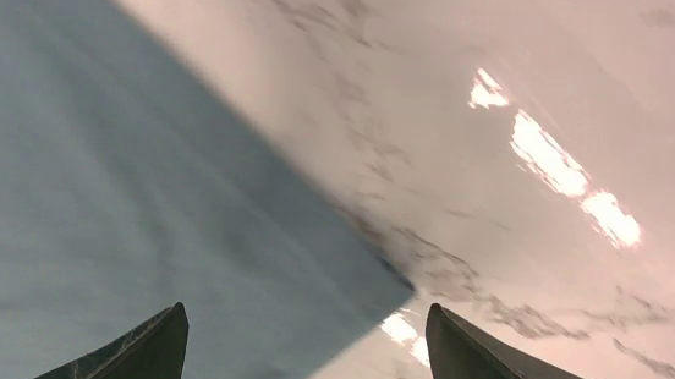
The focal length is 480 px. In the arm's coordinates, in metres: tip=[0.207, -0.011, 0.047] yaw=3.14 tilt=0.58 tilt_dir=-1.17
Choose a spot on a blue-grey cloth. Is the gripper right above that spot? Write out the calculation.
Blue-grey cloth: pixel (97, 195)
Where the gripper would land: (324, 283)
Gap right in the image ≈ -0.087 m
Gap up in the image ≈ 0.030 m
Image right, in the arm's axes = (cos(yaw), sin(yaw)) = (cos(3.14), sin(3.14)) = (-1.000, 0.002)
Image up, in the arm's axes = (-sin(yaw), cos(yaw)) = (-0.002, -1.000)
Move = gap right × image right + gap up × image up = -0.087 × (-1.000, 0.002) + 0.030 × (-0.002, -1.000) = (0.087, -0.030) m
New position = tip + move = (0.207, -0.011) + (0.087, -0.030) = (0.294, -0.041) m
Length of the move = √(0.087² + (-0.030)²) = 0.092 m
Lined up (within 0.02 m)? 0.092 ≥ 0.02, so no
